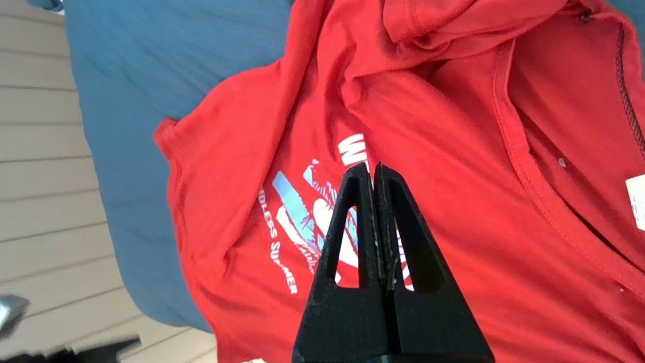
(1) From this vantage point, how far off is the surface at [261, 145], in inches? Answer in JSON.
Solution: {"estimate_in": 15}
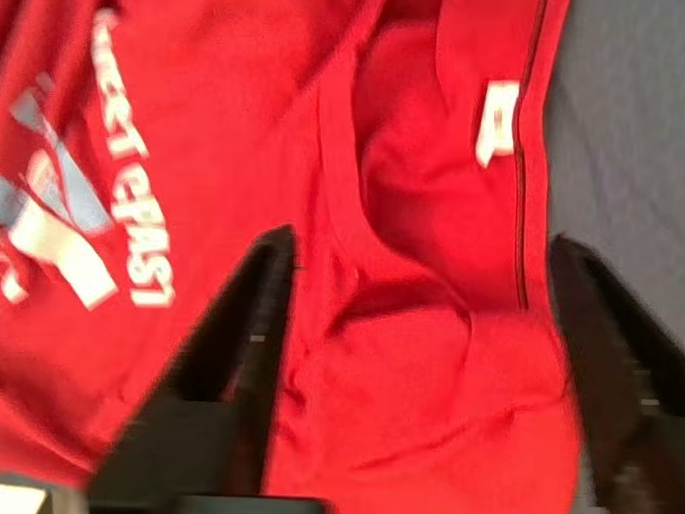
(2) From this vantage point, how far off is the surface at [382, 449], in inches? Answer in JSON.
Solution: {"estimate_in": 9}
